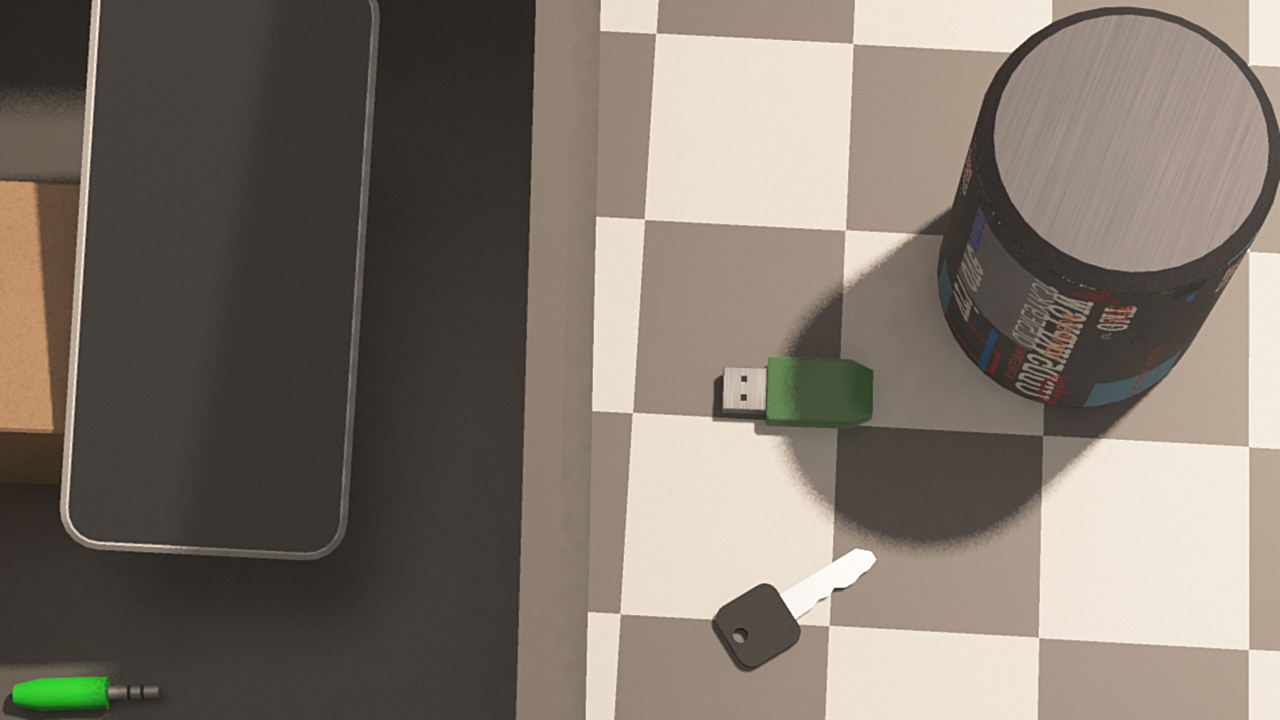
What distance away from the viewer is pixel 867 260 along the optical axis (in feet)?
2.680

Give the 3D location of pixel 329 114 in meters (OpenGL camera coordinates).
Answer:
(-0.078, 0.062, -0.743)

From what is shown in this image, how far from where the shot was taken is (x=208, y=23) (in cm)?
73.8

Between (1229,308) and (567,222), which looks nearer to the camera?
(567,222)

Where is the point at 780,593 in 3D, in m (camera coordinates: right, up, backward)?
(0.038, -0.063, -0.790)

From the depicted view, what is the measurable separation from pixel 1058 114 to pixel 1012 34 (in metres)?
0.129

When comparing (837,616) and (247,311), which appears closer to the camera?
(247,311)

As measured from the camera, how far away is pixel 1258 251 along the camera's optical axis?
0.817 m

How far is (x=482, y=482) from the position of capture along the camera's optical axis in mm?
796

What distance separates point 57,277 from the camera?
0.754 meters

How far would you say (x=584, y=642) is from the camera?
75.7 cm

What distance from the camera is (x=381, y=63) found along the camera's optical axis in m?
0.831

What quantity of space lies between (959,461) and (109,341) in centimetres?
23.1

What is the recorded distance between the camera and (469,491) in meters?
0.796

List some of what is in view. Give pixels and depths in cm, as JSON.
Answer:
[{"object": "plug", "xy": [77, 693], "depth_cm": 77.2}, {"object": "key", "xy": [782, 611], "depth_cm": 78.6}]

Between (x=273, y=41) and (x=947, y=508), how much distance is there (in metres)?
0.220

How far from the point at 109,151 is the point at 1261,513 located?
1.050 feet

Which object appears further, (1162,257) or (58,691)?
(58,691)
